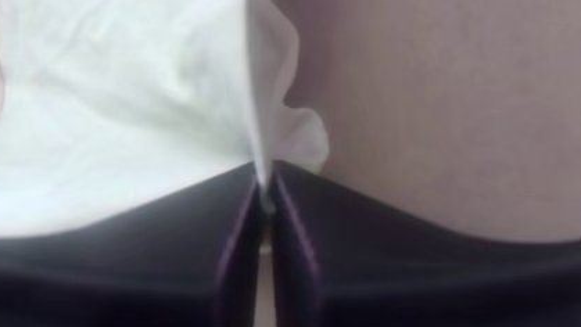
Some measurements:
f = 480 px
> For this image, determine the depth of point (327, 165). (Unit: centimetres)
About 14.2 centimetres.
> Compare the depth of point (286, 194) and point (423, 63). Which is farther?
Point (423, 63).
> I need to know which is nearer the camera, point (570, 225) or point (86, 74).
Point (570, 225).
